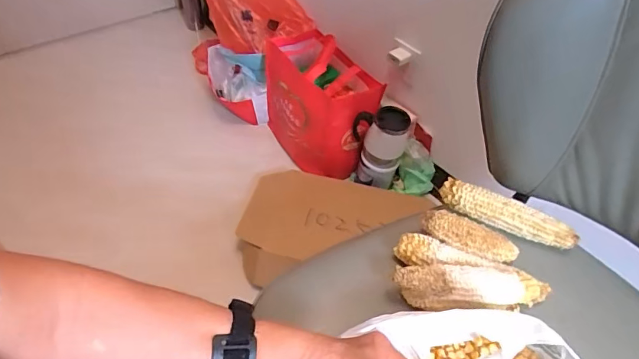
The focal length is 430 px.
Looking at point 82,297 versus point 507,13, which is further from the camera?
point 507,13

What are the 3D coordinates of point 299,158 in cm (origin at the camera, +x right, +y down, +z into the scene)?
(-5.4, -5.7, 118.5)

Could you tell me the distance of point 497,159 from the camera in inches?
23.14

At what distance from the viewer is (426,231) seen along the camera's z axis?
51.7 centimetres

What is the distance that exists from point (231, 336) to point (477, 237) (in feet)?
0.968

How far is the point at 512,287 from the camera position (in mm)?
459

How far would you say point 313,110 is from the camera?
109.9 centimetres

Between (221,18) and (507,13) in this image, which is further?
(221,18)

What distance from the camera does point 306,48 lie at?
1.175m

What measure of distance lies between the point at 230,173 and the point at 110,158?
0.487 meters

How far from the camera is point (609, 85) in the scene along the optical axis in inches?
18.19

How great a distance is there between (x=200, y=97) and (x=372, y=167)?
74.9cm

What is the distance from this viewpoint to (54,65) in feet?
5.179

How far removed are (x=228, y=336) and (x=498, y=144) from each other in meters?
0.423

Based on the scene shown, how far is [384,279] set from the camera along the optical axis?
19.79 inches

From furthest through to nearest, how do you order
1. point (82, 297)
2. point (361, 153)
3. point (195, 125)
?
1. point (195, 125)
2. point (361, 153)
3. point (82, 297)

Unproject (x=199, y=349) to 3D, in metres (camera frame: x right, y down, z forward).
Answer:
(-0.091, 0.129, 0.329)

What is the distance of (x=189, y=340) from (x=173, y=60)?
5.010 feet

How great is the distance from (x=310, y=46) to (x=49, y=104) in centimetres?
96.7

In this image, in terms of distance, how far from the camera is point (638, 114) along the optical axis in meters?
0.462

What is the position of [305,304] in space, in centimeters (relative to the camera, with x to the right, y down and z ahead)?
(-1.6, 13.9, 48.0)

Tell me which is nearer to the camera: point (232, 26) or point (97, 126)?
point (232, 26)

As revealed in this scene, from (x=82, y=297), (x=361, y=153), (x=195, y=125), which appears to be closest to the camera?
(x=82, y=297)
